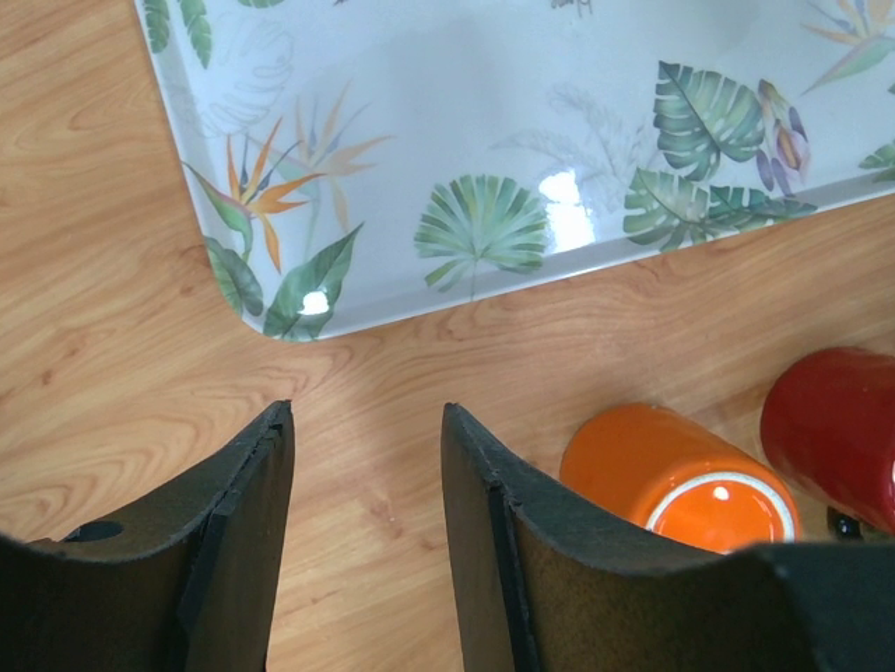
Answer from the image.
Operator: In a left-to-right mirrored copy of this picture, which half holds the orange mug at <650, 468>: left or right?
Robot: Left.
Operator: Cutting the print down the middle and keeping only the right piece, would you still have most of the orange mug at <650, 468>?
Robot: Yes.
